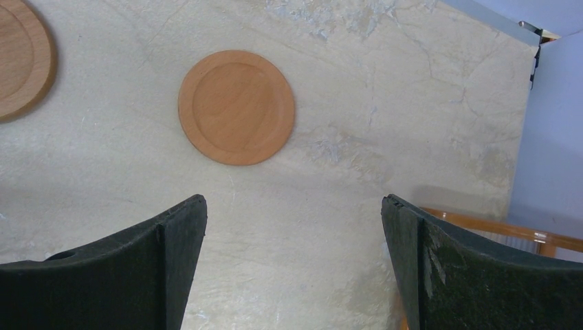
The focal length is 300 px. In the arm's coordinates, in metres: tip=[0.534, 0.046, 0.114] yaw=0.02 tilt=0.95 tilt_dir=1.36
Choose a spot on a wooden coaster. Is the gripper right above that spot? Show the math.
Wooden coaster: at (236, 97)
Spot straight below the gripper: (257, 190)
Offset right in the image ≈ -0.019 m
Offset up in the image ≈ 0.072 m
Image right, in the arm's axes = (cos(yaw), sin(yaw)) = (cos(0.02), sin(0.02)) = (1.000, 0.020)
Image up, in the arm's axes = (-sin(yaw), cos(yaw)) = (-0.020, 1.000)
Move = offset right · image right + offset up · image up = -0.019 · (1.000, 0.020) + 0.072 · (-0.020, 1.000) = (-0.020, 0.072) m
Target = tip + move = (0.534, 0.046) + (-0.020, 0.072) = (0.514, 0.118) m
Distance to move = √((-0.020)² + 0.072²) = 0.075 m
Lined up (within 0.02 m)? 0.075 ≥ 0.02, so no
